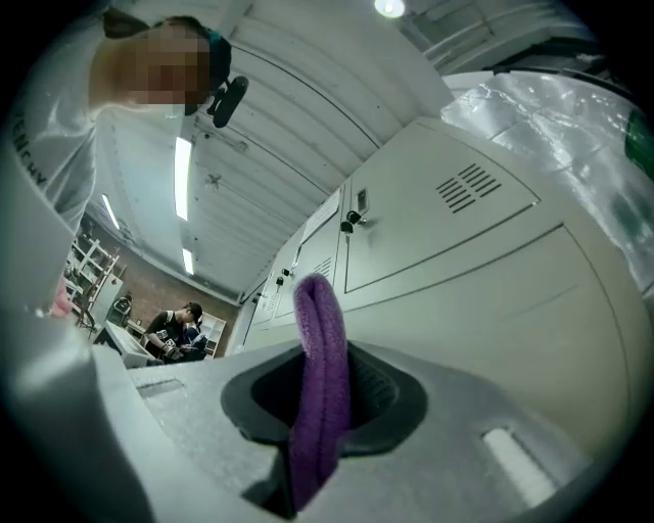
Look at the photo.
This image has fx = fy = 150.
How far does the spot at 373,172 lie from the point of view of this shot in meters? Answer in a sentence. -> It's 0.37 metres away.
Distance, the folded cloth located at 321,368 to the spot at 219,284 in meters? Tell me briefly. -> Around 5.54 metres, point to point.
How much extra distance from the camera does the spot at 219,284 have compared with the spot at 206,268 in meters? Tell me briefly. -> About 0.78 metres.
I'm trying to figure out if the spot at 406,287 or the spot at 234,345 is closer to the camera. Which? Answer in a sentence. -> The spot at 406,287 is closer to the camera.
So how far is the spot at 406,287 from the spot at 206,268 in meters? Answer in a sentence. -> I get 4.78 metres.
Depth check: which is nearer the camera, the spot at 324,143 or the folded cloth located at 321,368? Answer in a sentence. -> Pretty sure it's the folded cloth located at 321,368.
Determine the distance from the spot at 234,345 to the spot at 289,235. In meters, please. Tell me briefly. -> roughly 3.07 metres
